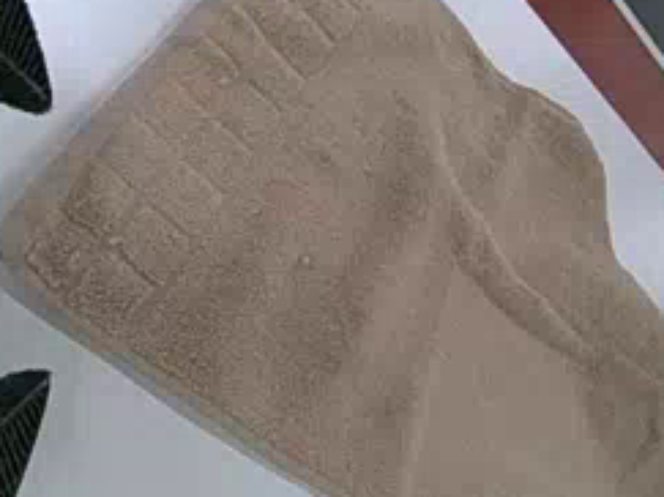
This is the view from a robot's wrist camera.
Which is more close to camera, the spot at (x=47, y=359) or the towel at pixel (x=244, y=214)?
The spot at (x=47, y=359)
Which of the spot at (x=509, y=359) or the spot at (x=239, y=42) is the shorter distance from the camera?
The spot at (x=239, y=42)
What's nearer the camera in this picture, the spot at (x=318, y=367) or the spot at (x=58, y=165)?
The spot at (x=58, y=165)
How far does the spot at (x=607, y=238) lie from the point of view of this shot? Answer in mm.
486mm
Can you measure the spot at (x=124, y=58) to the towel at pixel (x=244, y=214)? Answer in mm.
91mm
From the camera's point of view, is the spot at (x=124, y=58) more than 120mm away? Return a boolean.
True
